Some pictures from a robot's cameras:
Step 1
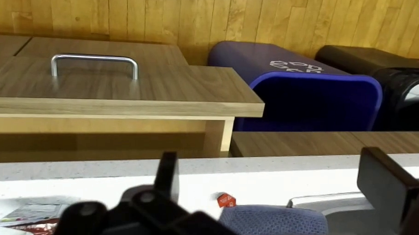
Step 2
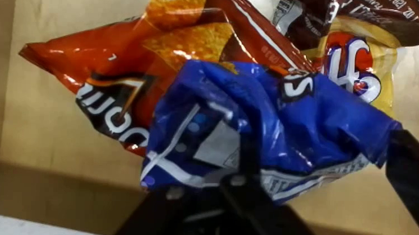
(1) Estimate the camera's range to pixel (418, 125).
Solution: 0.277 m
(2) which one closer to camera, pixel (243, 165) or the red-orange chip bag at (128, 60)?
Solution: Pixel (243, 165)
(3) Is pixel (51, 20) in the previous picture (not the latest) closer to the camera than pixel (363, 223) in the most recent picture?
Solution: No
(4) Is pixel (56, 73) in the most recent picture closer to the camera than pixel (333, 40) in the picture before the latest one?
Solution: Yes
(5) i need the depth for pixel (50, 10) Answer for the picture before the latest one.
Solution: 1.034 m
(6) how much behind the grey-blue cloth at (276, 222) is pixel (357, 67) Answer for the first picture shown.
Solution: 0.583 m
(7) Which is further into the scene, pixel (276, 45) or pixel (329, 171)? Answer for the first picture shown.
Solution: Pixel (276, 45)
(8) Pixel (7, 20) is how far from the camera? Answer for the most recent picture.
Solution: 0.301 m
